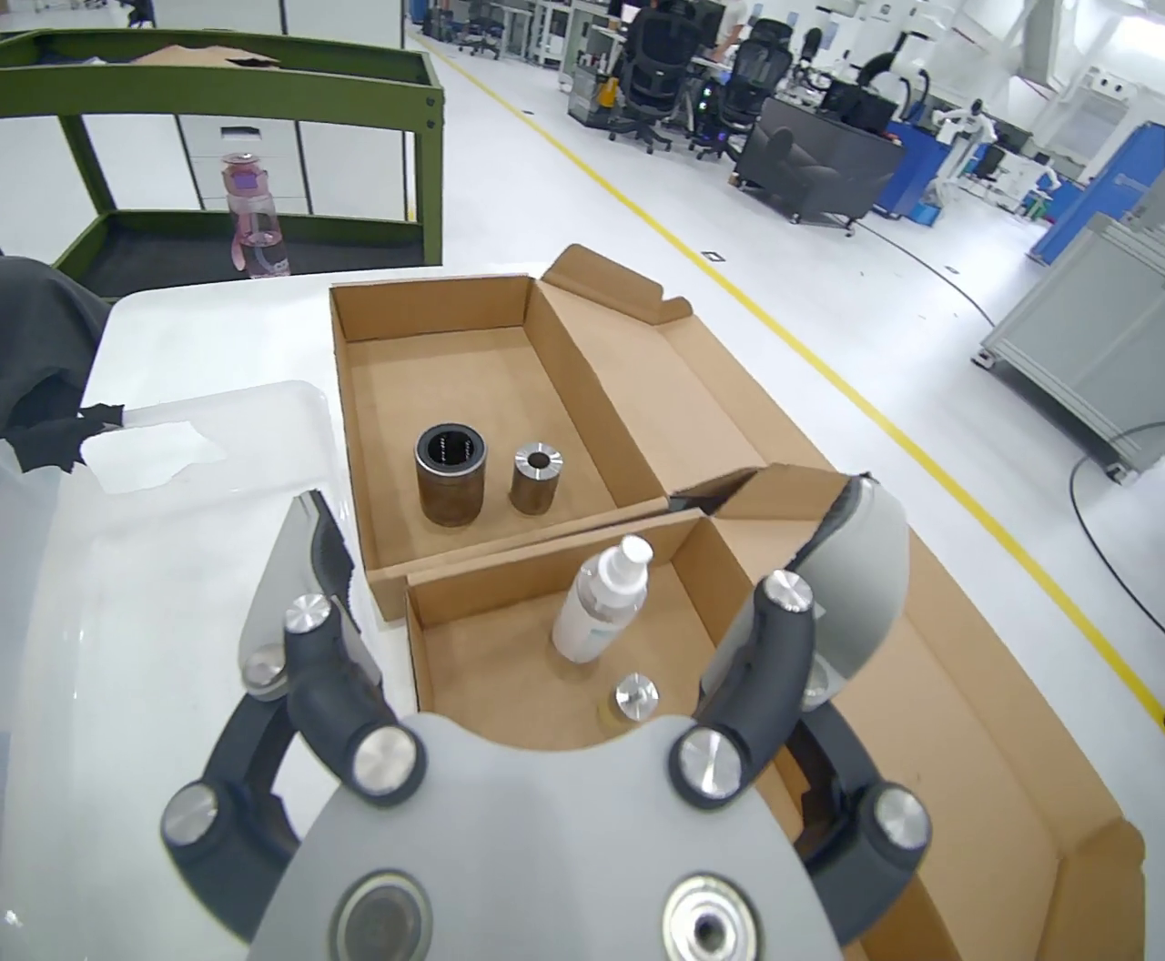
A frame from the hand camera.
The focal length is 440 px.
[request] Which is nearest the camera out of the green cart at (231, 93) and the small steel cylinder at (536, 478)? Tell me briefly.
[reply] Going with the small steel cylinder.
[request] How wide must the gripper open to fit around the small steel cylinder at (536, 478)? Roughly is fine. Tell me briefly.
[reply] Maybe 37 millimetres.
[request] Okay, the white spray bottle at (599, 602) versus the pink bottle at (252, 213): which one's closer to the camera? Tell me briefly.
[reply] That's the white spray bottle.
